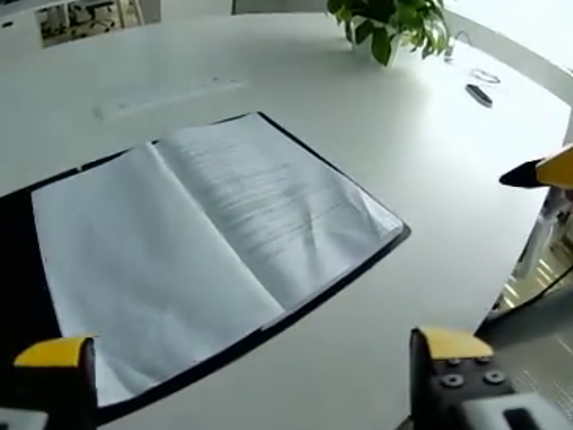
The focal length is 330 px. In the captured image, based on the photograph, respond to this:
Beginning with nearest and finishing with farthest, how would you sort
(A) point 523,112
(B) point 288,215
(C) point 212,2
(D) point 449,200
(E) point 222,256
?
1. (E) point 222,256
2. (B) point 288,215
3. (D) point 449,200
4. (A) point 523,112
5. (C) point 212,2

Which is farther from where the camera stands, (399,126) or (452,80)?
(452,80)

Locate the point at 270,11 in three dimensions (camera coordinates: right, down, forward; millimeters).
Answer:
(-123, -2157, 3049)

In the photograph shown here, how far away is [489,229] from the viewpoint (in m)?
0.412

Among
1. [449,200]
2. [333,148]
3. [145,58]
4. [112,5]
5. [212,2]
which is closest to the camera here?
[449,200]

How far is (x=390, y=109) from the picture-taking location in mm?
633

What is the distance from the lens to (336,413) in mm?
231

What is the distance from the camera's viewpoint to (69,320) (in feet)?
0.786

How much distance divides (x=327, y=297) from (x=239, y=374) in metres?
0.112

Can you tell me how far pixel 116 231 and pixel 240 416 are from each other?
0.732 ft

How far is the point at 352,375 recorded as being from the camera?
25.6 cm

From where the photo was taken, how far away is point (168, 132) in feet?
1.520

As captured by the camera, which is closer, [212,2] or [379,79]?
[379,79]

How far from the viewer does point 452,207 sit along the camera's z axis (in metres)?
0.432

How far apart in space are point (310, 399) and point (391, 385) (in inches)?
2.89

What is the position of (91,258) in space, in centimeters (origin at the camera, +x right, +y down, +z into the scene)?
(-19.4, 4.7, 29.0)

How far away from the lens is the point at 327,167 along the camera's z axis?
17.36 inches

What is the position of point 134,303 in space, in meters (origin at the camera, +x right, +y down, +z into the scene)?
(-0.133, 0.082, 0.266)

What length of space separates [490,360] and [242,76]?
2.236ft

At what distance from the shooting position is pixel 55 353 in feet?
0.260

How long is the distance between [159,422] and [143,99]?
52.3 centimetres

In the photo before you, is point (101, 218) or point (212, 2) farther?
point (212, 2)

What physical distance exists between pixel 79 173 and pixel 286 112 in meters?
0.353
